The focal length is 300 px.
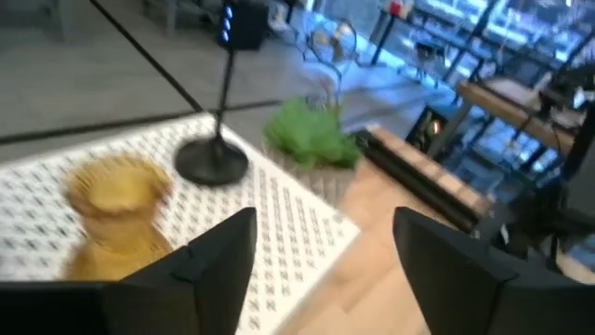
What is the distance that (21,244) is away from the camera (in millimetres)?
183

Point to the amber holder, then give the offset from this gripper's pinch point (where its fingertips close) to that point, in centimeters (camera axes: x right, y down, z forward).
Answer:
(116, 219), offset (-9.7, 0.4, 3.2)

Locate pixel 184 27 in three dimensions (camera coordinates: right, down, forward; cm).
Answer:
(-129.7, -161.0, 337.2)

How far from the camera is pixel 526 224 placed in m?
0.494

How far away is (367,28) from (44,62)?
393.2cm

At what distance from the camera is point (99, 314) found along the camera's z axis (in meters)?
0.036

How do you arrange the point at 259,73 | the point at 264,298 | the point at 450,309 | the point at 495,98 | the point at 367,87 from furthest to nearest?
1. the point at 367,87
2. the point at 259,73
3. the point at 495,98
4. the point at 264,298
5. the point at 450,309

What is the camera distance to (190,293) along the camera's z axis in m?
0.057

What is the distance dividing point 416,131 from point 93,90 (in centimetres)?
235.9

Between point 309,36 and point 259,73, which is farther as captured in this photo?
point 309,36

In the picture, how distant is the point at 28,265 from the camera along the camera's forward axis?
0.575 feet

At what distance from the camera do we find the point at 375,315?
378mm

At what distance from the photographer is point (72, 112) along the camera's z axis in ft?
5.864

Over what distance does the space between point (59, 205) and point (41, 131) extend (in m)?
1.856

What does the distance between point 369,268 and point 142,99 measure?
7.088ft

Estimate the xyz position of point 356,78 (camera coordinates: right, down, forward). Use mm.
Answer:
(732, -1174, 3857)

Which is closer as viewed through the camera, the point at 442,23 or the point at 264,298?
the point at 264,298

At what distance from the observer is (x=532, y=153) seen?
265.4 cm
